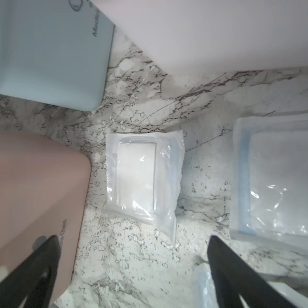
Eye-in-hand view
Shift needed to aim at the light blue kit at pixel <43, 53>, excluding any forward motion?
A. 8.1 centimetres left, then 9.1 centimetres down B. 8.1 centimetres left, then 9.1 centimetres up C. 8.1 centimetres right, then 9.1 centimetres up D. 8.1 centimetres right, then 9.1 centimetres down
B. 8.1 centimetres left, then 9.1 centimetres up
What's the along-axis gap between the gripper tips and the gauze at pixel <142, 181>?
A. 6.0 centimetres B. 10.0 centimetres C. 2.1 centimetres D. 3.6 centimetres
B. 10.0 centimetres
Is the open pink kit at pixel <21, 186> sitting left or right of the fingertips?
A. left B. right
A. left
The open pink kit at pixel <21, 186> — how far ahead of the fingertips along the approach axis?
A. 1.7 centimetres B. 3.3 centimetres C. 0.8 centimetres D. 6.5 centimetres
D. 6.5 centimetres
